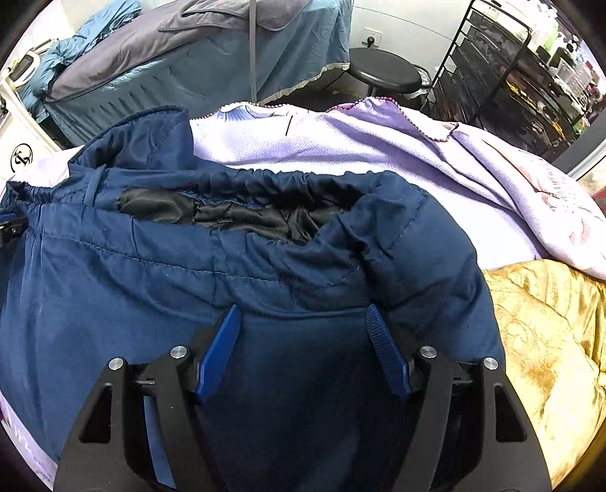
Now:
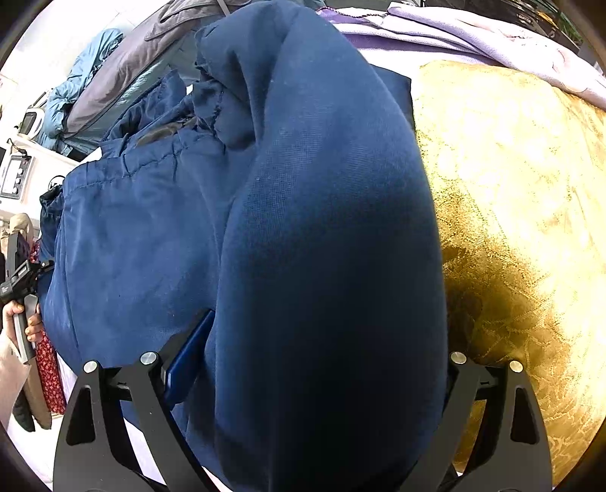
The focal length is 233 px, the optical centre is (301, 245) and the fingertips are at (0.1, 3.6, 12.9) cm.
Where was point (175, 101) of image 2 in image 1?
[181, 162]
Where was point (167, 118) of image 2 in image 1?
[170, 183]
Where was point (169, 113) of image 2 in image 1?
[174, 176]
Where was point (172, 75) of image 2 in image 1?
[182, 117]
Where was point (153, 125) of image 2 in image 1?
[147, 179]
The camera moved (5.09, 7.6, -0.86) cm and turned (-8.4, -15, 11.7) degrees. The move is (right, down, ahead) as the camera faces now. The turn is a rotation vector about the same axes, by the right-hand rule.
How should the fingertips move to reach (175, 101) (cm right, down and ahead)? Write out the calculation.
In image 1: (181, 162)
Lens distortion: too large to triangulate
Depth by eye ≈ 17.5 cm
Right of the camera ≈ -12.6 cm
Down from the camera ≈ -14.3 cm
Offset = (right, down, depth) − fingertips = (-12.6, -14.3, 17.5) − (0.1, 3.6, 12.9) = (-12.7, -17.9, 4.6) cm
Between the fingers? no
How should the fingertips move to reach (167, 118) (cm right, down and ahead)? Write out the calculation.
In image 1: (170, 183)
Lens distortion: too large to triangulate
Depth by eye ≈ 17.9 cm
Right of the camera ≈ -13.3 cm
Down from the camera ≈ -12.6 cm
Offset = (right, down, depth) − fingertips = (-13.3, -12.6, 17.9) − (0.1, 3.6, 12.9) = (-13.4, -16.2, 5.0) cm
Between the fingers? no
